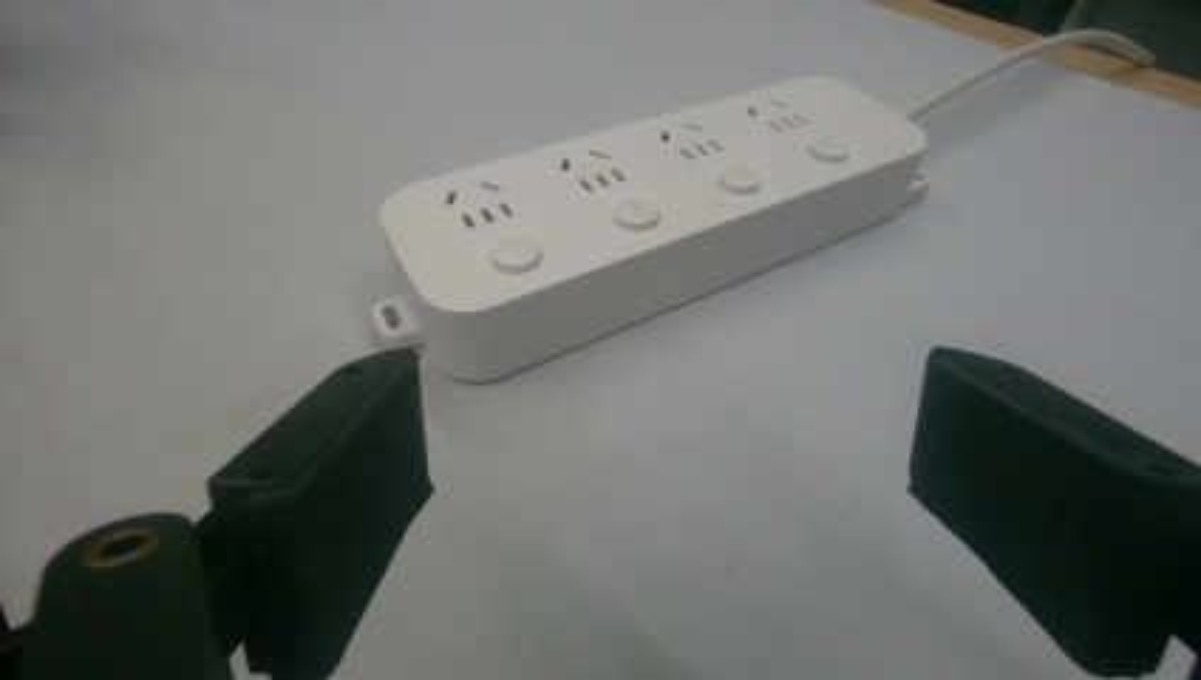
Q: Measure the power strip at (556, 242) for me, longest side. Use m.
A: 0.201
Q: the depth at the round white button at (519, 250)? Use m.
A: 0.182
